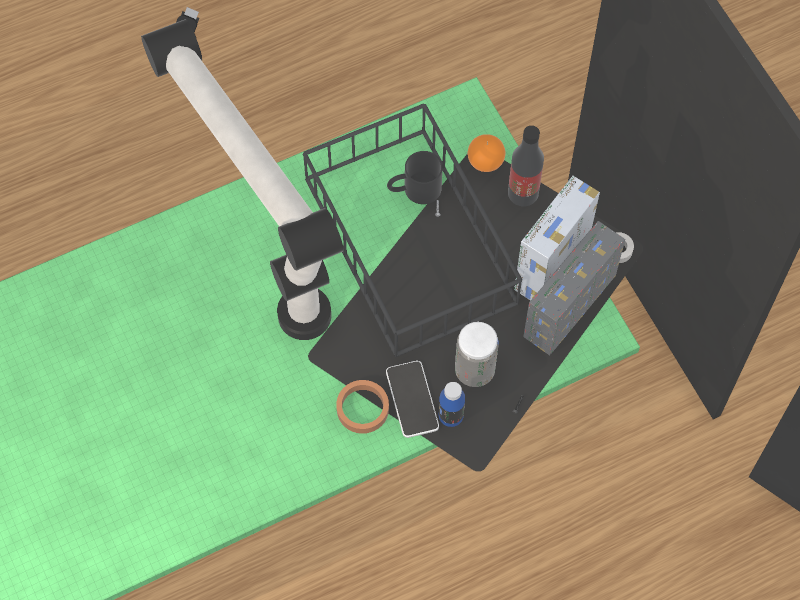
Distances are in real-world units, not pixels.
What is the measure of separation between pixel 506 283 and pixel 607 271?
0.652 feet

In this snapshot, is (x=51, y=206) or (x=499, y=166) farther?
(x=51, y=206)

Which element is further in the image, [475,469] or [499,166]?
[499,166]

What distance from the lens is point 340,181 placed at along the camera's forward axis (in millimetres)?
3398

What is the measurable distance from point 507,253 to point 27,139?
5.015 ft

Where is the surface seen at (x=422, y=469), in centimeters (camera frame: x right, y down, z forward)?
(5.0, 37.7, 387.8)

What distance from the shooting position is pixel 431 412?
125.50 inches

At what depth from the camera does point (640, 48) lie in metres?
3.412

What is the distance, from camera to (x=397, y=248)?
3.337m

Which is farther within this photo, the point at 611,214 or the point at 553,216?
the point at 611,214

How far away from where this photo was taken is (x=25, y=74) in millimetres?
4307

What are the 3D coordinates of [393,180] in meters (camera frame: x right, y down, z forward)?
(-0.012, -0.227, 3.322)

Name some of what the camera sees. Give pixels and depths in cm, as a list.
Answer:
- mug (420, 178): 339.7 cm

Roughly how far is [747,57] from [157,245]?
115.7cm

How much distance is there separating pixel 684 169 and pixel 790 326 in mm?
730

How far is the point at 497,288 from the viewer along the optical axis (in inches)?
125.33

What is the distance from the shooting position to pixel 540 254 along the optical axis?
3.108 metres

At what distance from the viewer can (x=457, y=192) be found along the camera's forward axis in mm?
3378
